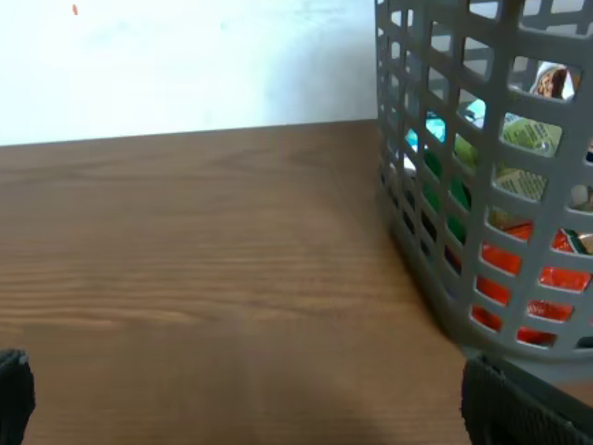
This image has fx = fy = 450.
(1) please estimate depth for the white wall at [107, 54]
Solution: 53.6 cm
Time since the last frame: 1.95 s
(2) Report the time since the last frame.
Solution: 1.95 s
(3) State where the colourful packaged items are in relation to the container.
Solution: The colourful packaged items are inside the grey plastic basket.
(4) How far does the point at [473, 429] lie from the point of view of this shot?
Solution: 9.6 cm
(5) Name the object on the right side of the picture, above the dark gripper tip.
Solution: It is a grey plastic basket with a grid of holes.
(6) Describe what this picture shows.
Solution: A grey plastic basket with square holes, holding colourful packaged items, stands on a brown wood-grain surface in front of a pale wall, with dark gripper tips at the lower corners.
